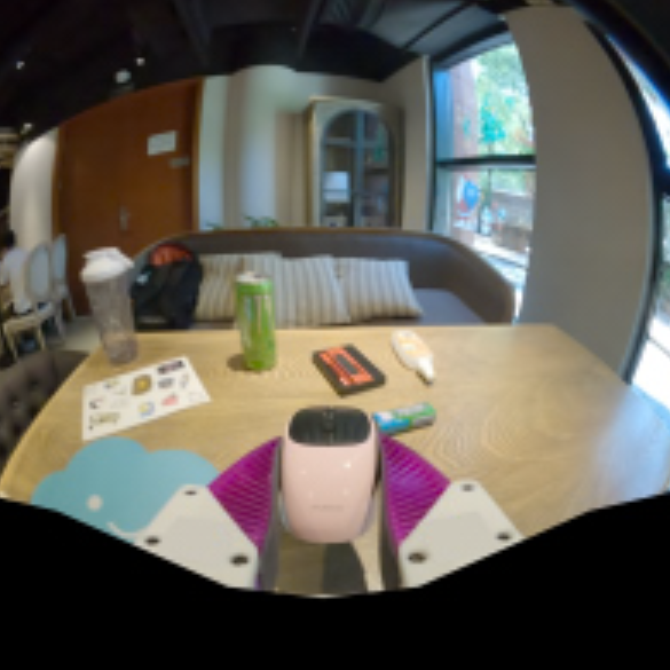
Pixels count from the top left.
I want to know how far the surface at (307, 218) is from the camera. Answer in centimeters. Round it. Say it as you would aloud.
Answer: two hundred sixty-two centimetres
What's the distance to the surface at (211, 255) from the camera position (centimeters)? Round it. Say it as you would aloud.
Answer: one hundred forty-two centimetres
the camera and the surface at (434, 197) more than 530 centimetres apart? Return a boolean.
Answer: false
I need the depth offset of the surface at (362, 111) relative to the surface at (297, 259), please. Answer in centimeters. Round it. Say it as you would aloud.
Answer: sixty-nine centimetres
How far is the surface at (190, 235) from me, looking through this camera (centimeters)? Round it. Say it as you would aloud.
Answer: one hundred forty-five centimetres
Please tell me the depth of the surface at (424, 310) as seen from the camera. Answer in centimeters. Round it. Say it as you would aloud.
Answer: one hundred twenty-five centimetres
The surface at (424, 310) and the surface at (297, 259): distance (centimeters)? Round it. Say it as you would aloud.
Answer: sixty-five centimetres
